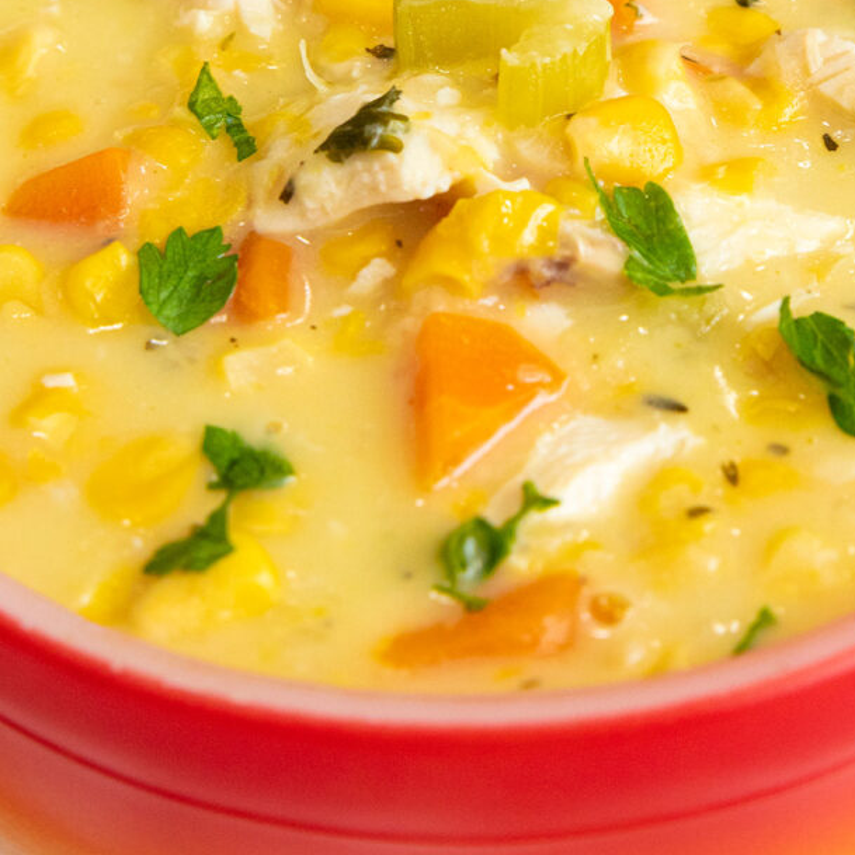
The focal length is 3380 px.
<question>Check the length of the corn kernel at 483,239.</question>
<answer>0.014 m</answer>
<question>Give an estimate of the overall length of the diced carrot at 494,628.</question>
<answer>0.015 m</answer>
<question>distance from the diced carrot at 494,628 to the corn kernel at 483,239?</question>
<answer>0.034 m</answer>
